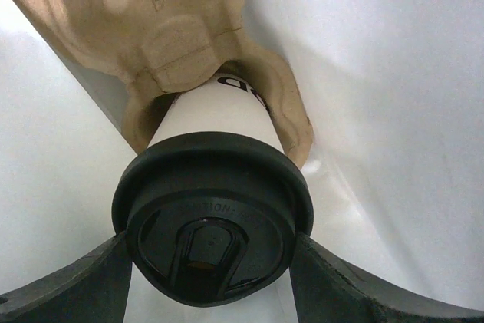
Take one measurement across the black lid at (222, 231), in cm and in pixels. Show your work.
Real size ≈ 7.4 cm
Edge pixels: (175, 136), (253, 291)
Size in pixels = √((253 − 175)² + (291 − 136)²) = 174 px
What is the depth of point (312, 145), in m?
0.295
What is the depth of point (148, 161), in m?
0.126
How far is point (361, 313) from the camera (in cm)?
6.3
